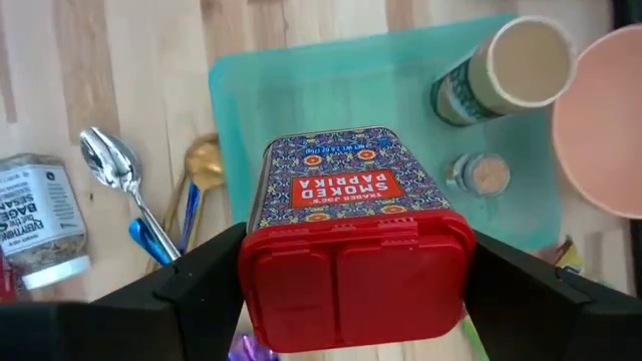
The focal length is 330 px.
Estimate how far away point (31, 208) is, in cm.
26.1
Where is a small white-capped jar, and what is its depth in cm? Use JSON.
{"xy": [507, 68], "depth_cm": 21.1}
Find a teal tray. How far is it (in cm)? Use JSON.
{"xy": [272, 91], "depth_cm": 31.2}
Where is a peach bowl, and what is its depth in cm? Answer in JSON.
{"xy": [602, 131], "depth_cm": 31.2}
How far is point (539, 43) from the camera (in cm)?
21.1
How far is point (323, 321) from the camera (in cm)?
9.2
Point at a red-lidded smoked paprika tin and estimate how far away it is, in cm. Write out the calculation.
Position in the image: (351, 215)
Opposite edges: (241, 248), (468, 226)
Apparent span = sqrt((468 - 241)^2 + (248 - 226)^2) = 228 px
True span ≈ 5.8 cm
Distance = focal length * true span / apparent span = 330 * 5.8 / 228 = 8.4 cm
